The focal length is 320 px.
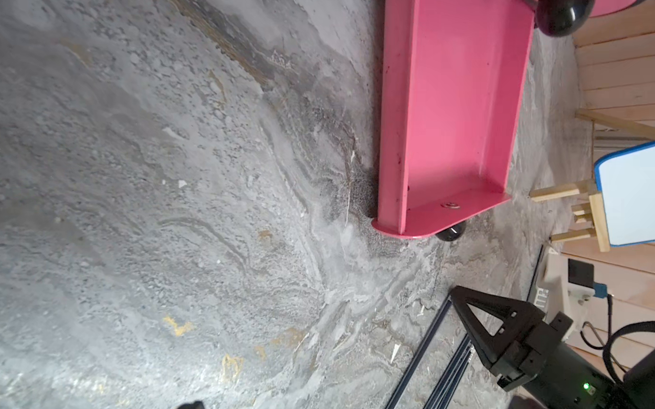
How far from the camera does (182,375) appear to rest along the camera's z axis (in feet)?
0.55

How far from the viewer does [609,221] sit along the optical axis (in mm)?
467

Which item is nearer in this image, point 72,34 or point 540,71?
point 72,34

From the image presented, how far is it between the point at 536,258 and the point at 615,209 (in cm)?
14.2

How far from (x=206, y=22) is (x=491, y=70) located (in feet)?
0.81

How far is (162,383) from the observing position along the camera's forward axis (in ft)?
0.54

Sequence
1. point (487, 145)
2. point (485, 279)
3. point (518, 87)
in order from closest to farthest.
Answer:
point (518, 87)
point (487, 145)
point (485, 279)

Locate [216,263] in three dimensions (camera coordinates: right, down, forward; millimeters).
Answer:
(-57, 30, 173)

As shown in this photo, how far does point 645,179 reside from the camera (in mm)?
376

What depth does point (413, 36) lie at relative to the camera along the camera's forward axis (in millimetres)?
181

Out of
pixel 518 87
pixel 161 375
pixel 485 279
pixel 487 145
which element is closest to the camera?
pixel 161 375

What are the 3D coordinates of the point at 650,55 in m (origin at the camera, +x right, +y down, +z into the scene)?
(0.529, -0.228, 0.497)

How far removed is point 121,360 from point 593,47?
0.73 meters

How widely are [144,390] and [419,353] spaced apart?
0.26 m

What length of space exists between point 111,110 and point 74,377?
0.345 ft

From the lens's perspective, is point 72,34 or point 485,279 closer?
point 72,34

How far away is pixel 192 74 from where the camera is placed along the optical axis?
6.12 inches

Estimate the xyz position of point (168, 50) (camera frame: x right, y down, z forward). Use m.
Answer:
(-0.067, -0.060, 0.149)

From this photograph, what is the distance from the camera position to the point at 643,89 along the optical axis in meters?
0.55

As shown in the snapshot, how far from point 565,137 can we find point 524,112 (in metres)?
0.20

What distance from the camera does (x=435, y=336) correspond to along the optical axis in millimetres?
340

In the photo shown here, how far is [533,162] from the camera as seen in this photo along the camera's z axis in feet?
1.48
